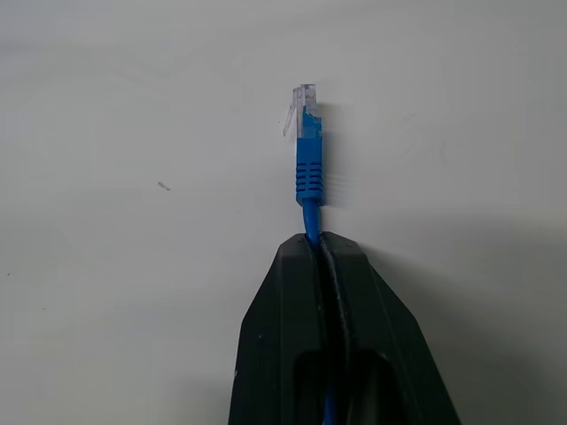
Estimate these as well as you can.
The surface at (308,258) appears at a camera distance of 8 cm.
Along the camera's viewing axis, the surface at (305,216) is 10 cm out.
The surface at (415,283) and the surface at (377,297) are 3 cm apart.
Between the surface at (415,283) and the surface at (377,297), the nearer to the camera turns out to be the surface at (377,297).
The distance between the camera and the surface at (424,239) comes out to 10 cm.
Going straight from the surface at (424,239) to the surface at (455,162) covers 3 cm.
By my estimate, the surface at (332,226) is 10 cm from the camera.
